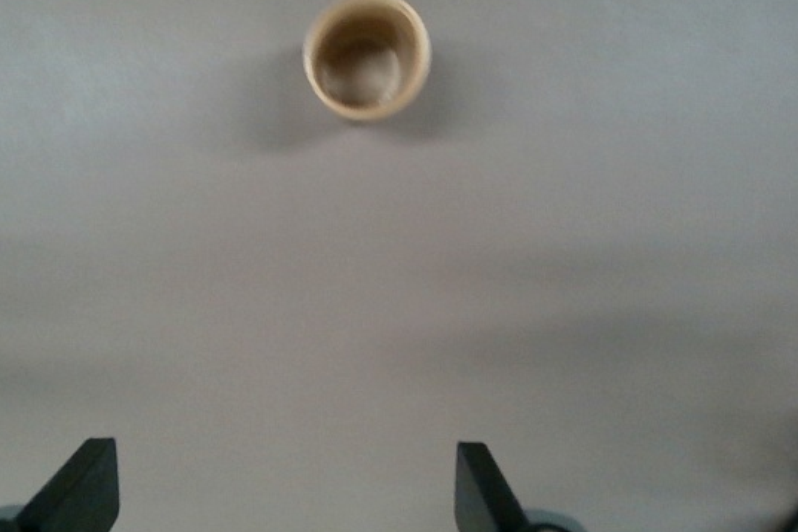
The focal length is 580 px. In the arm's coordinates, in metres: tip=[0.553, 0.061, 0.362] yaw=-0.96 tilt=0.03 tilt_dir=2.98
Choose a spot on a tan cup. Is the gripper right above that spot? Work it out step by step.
Tan cup: at (367, 42)
Spot straight below the gripper: (324, 253)
Offset right in the picture ≈ 0.039 m
Offset up in the picture ≈ 0.185 m
Picture right, in the arm's axes = (cos(yaw), sin(yaw)) = (cos(-0.96), sin(-0.96)) = (0.574, -0.819)
Picture up, in the arm's axes = (-sin(yaw), cos(yaw)) = (0.819, 0.574)
Move = offset right × picture right + offset up × picture up = 0.039 × (0.574, -0.819) + 0.185 × (0.819, 0.574) = (0.174, 0.074) m
New position = tip + move = (0.553, 0.061) + (0.174, 0.074) = (0.727, 0.135) m
Length of the move = √(0.174² + 0.074²) = 0.189 m
Lined up (within 0.02 m)? 0.189 ≥ 0.02, so no
